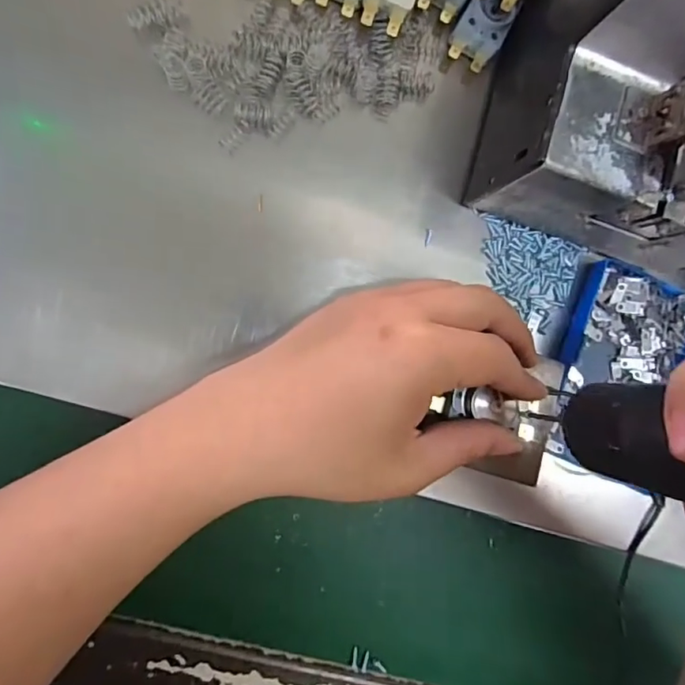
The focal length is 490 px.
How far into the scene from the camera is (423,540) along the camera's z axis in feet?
1.176

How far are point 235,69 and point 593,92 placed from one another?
0.170 metres

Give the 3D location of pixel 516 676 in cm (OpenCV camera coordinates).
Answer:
(10.6, 20.1, 32.7)

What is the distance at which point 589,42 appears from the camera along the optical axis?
0.191 m

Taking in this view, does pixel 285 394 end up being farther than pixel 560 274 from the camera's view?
No

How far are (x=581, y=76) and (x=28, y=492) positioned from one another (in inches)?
11.30

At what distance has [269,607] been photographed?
33.9 cm

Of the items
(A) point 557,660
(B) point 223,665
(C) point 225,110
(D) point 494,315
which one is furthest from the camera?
(A) point 557,660

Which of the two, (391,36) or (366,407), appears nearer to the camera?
(366,407)

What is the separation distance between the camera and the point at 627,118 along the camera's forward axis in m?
0.199

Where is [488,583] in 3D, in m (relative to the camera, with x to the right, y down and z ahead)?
(0.096, 0.156, 0.346)

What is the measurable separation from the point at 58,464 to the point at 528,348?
0.214 m

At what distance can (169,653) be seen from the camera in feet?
0.888

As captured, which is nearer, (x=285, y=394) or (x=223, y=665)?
(x=285, y=394)

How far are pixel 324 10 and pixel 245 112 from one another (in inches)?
2.92

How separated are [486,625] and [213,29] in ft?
1.287

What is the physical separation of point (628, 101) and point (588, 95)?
1.8cm

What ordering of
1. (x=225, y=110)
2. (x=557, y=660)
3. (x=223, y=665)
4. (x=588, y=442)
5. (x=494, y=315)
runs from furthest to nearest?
1. (x=557, y=660)
2. (x=223, y=665)
3. (x=225, y=110)
4. (x=494, y=315)
5. (x=588, y=442)

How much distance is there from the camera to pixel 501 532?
351 mm

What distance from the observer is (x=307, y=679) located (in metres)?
0.283

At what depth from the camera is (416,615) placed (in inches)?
13.72

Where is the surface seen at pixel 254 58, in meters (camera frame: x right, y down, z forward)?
(-0.046, -0.149, 0.243)

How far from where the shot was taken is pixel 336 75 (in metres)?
0.257
